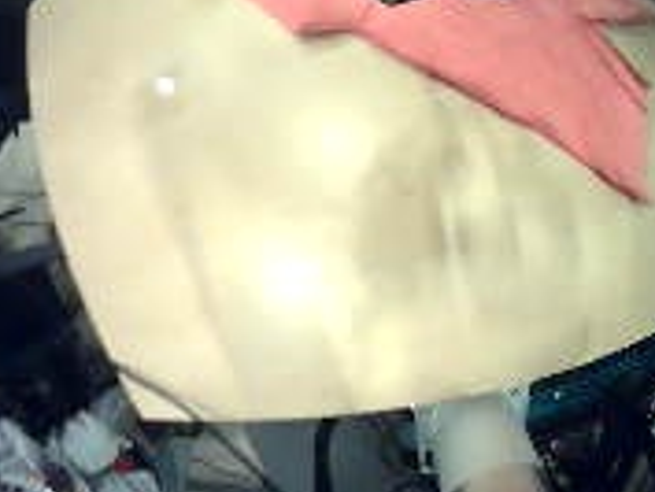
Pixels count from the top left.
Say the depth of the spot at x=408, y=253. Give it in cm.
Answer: 21.6
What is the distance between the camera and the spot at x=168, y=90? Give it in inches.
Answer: 8.6
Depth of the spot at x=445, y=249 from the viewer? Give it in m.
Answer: 0.212
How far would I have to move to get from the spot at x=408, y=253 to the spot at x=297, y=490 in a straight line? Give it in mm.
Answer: 603
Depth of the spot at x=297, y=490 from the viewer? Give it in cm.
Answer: 46.7
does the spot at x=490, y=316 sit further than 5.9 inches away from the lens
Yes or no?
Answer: yes
